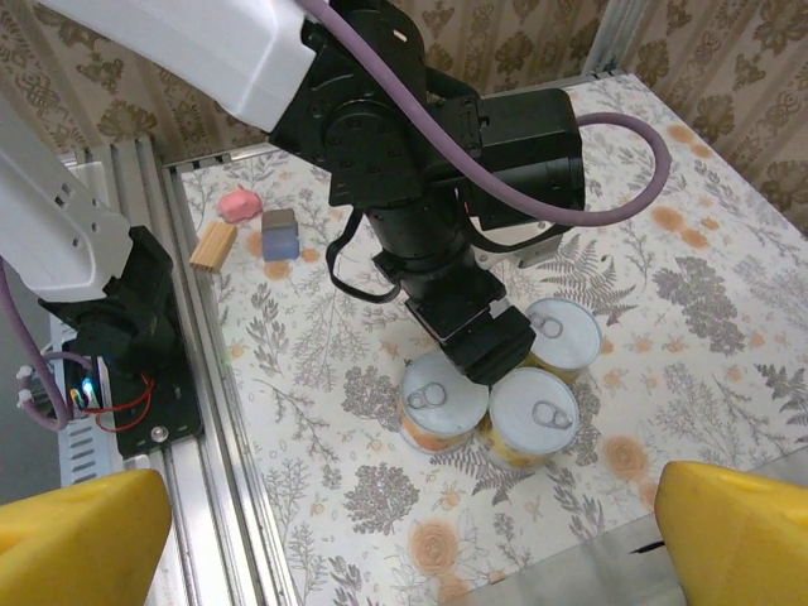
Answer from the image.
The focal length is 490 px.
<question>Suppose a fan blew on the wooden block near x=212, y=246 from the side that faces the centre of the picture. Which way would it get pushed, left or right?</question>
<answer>left</answer>
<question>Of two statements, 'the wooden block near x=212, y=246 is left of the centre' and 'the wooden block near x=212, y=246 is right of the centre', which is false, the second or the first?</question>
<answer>the second</answer>
